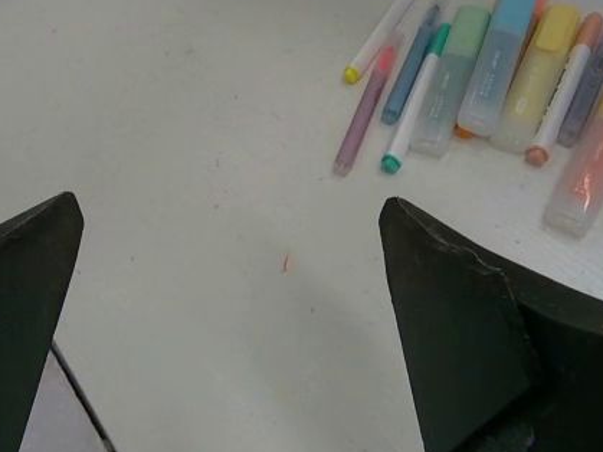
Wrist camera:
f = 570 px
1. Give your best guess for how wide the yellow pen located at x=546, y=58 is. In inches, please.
Close to 1in.
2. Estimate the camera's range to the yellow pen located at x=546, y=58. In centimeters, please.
Close to 36cm.
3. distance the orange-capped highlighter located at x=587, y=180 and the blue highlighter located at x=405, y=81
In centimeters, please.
About 13cm.
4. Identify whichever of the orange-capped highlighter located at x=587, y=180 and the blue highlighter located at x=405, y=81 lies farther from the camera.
The blue highlighter, by depth.
